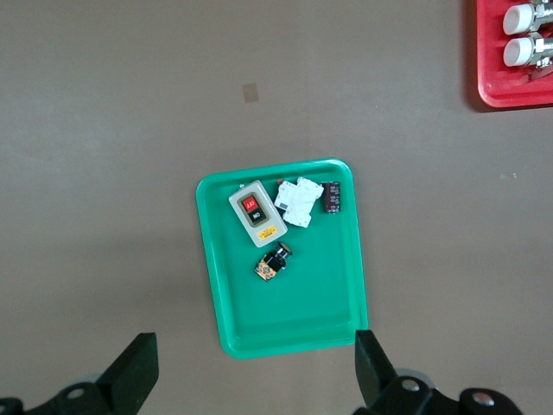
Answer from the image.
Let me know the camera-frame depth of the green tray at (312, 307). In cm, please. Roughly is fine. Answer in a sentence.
The green tray at (312, 307) appears at a camera distance of 61cm.
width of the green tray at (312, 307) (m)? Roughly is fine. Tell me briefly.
The estimated width of the green tray at (312, 307) is 0.27m.
